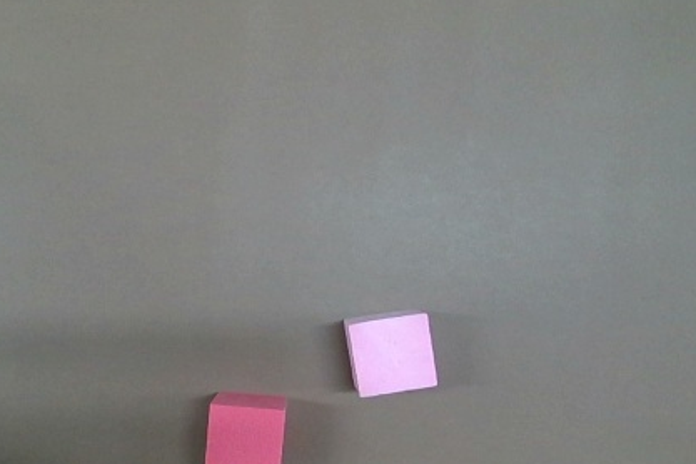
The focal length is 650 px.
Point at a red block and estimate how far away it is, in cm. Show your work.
Position in the image: (247, 436)
Endpoints: (207, 434), (284, 440)
Size in the image = √((284 − 207)² + (440 − 434)²) = 77 px
True size ≈ 6.1 cm
Distance = focal length × true size / size in the image = 650 × 6.1 / 77 = 51.5 cm
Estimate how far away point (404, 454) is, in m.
0.575
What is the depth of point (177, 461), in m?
0.575
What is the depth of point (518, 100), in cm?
54.5
